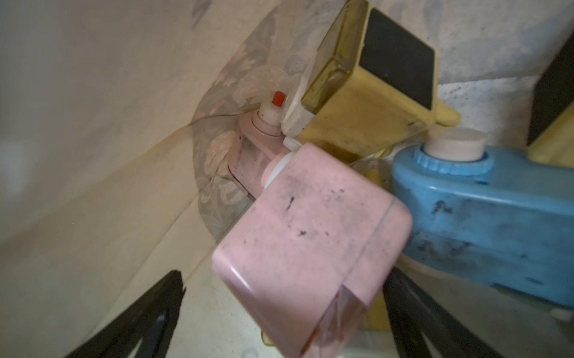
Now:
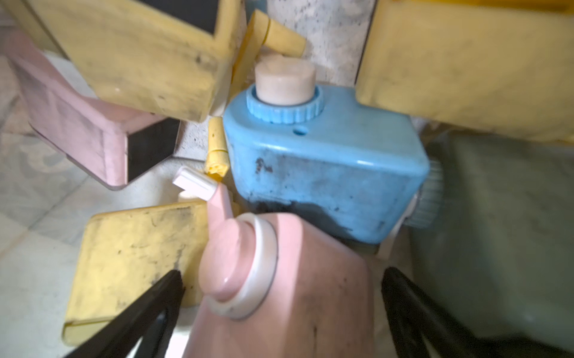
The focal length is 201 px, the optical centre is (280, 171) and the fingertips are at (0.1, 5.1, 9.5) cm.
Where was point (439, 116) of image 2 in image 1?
out of view
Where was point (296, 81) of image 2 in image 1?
[475, 144]
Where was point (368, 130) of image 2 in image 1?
[555, 183]
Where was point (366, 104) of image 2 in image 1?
[542, 162]
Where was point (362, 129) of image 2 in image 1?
[547, 182]
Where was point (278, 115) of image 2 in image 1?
[457, 169]
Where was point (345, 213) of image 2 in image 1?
[534, 262]
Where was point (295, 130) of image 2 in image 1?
[475, 180]
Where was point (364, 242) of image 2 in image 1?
[557, 303]
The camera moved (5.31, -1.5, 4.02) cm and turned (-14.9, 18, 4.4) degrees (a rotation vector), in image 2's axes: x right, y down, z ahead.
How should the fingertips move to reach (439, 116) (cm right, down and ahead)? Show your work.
Match in image 1: out of view, so can't triangulate
Depth ≈ 7.6 cm
Right of the camera ≈ 6.1 cm
Down from the camera ≈ -1.9 cm
From the fingertips = (right, down, depth) − fingertips = (6.1, -1.9, 7.6) − (0.1, 5.1, 9.5) = (6.0, -7.0, -1.9) cm
Between the fingers? no
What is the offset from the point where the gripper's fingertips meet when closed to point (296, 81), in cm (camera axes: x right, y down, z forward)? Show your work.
Match in image 1: (475, 144)
Lens distortion: small
Corrected for the turn = (475, 144) rotated by (14.9, -18, -4.4) degrees = (383, 88)
Shift in x = 383 − 296 = 87 px
Pixels from centre = 383 − 280 = 103 px
Depth = (focal length × move right − pixels from centre × move ahead) / shift = (201 × 5.31 − 103 × 4.02) / 87 = (1067.31 − 414.06) / 87 = 653.25 / 87 = 7.5 cm
Right of the camera ≈ 0.6 cm
Down from the camera ≈ -3.1 cm
From the fingertips = (right, down, depth) − fingertips = (0.6, -3.1, 7.5) − (0.1, 5.1, 9.5) = (0.5, -8.2, -2.0) cm
Between the fingers? no
